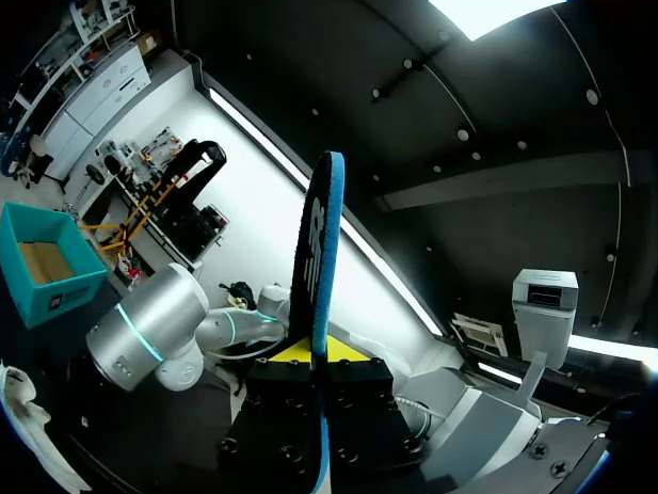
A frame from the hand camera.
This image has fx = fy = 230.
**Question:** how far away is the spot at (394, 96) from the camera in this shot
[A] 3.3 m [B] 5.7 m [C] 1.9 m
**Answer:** [C]

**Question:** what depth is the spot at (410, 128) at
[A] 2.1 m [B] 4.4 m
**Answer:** [A]

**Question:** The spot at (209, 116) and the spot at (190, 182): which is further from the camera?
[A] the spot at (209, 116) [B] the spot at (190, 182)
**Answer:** [A]

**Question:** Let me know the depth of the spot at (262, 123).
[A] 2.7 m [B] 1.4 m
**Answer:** [A]

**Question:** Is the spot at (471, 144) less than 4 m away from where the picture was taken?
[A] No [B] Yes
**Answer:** [B]

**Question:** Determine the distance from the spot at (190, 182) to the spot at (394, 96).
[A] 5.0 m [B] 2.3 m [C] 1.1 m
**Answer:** [B]

